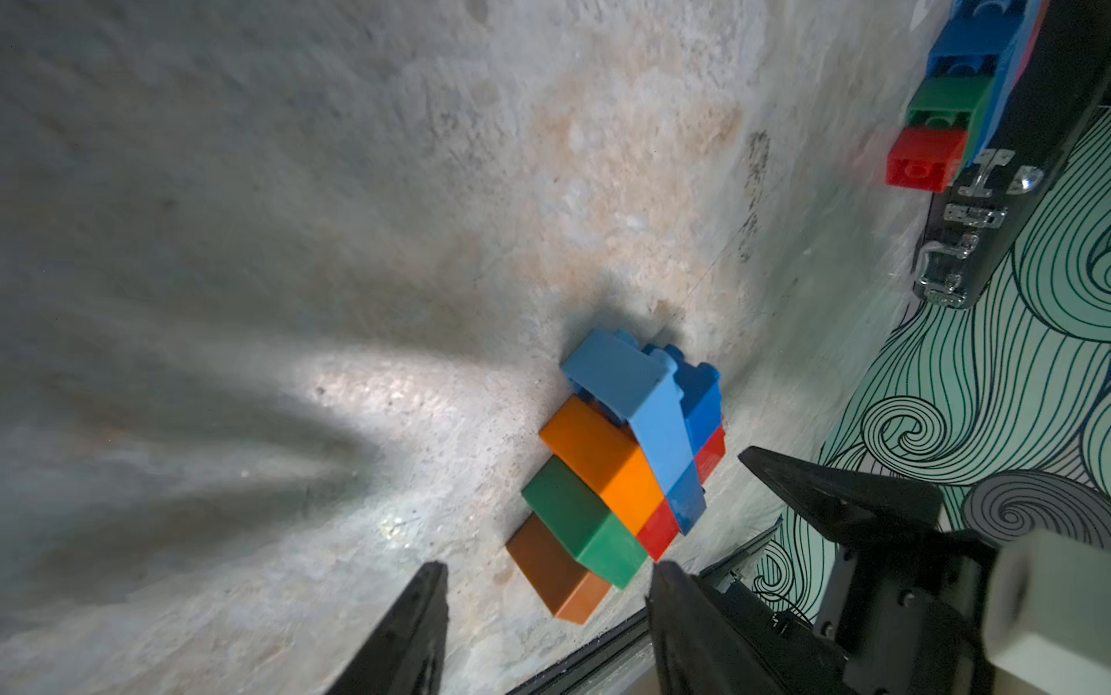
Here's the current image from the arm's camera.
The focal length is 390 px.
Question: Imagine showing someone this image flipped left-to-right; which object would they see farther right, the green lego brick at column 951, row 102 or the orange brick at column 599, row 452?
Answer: The orange brick.

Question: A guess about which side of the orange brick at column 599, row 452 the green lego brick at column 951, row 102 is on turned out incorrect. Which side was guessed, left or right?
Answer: Left.

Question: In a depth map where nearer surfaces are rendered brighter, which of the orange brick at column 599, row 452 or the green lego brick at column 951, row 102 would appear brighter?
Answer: The orange brick.

